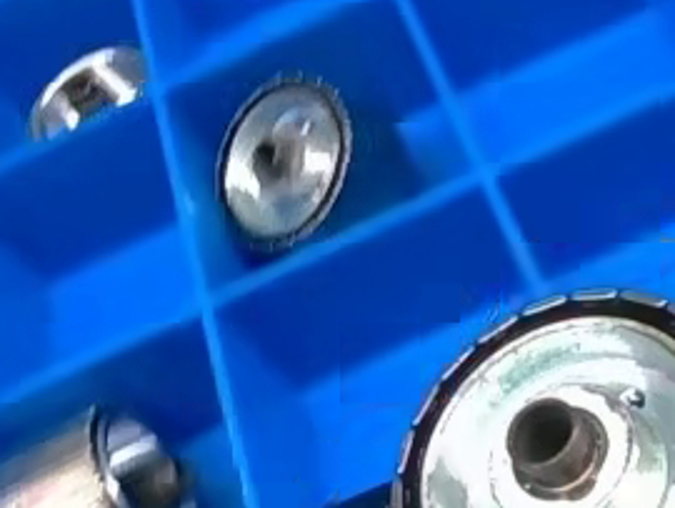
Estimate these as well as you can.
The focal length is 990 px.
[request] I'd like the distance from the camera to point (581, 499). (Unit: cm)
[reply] 9.1 centimeters.
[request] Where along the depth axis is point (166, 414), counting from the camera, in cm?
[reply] 18.7 centimeters.
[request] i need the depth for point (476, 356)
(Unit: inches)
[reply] 4.3 inches.
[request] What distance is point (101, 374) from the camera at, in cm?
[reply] 17.7 centimeters.
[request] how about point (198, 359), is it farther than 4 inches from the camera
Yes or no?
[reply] Yes.
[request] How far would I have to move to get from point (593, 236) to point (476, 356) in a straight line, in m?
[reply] 0.076 meters.
